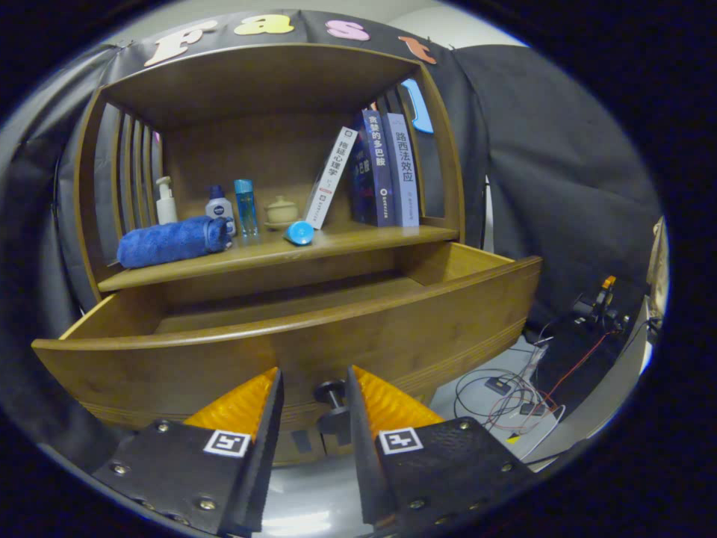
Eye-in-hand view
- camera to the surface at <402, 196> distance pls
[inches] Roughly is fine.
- 16 inches
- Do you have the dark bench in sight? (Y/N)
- N
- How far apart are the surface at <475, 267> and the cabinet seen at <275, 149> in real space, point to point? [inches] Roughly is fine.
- 22 inches
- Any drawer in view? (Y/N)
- Y
